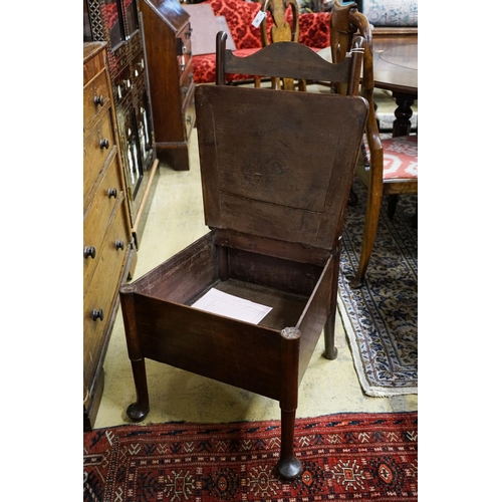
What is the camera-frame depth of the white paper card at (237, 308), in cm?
164.9
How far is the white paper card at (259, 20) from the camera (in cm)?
309.6
